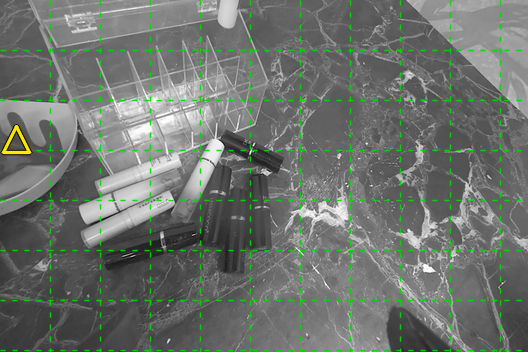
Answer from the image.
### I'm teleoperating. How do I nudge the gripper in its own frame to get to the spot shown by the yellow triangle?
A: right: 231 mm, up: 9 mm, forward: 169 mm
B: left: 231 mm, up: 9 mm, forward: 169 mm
B: left: 231 mm, up: 9 mm, forward: 169 mm

